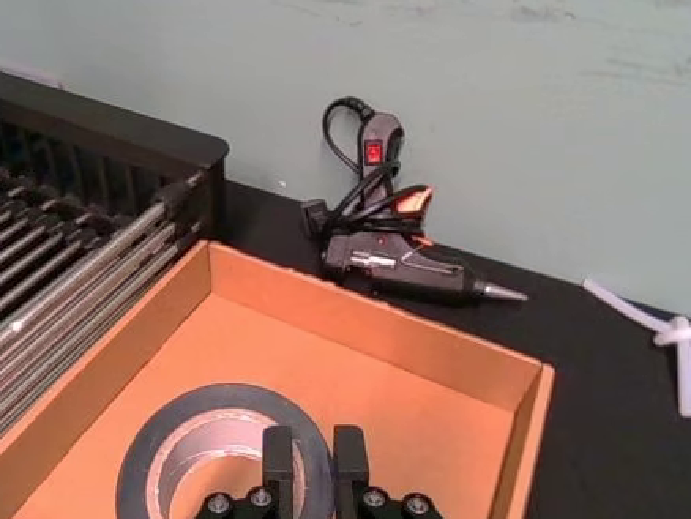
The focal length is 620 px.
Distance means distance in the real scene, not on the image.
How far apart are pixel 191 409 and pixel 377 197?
0.724 ft

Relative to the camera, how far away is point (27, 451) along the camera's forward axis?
0.839 feet

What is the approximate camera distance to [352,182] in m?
0.438

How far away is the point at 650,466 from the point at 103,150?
0.343m

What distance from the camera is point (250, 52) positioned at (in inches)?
16.20

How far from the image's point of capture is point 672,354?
1.229 ft

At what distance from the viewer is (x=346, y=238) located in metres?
0.385

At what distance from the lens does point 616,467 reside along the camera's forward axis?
1.027 feet

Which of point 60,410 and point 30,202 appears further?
point 30,202

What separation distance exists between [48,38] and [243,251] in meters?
0.252

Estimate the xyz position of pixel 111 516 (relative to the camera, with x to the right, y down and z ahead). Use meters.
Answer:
(-0.103, 0.113, 0.265)

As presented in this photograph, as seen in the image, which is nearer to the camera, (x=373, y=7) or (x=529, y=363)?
(x=529, y=363)

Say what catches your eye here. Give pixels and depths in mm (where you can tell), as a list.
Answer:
- brown box (335, 357): 350 mm
- silver tape (205, 474)

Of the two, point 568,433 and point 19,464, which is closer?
point 19,464

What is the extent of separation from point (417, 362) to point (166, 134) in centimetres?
19.3

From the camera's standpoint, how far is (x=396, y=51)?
369 millimetres

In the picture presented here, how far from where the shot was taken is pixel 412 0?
34.9cm

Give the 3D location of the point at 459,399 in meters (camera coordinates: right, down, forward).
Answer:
(0.060, 0.074, 0.335)
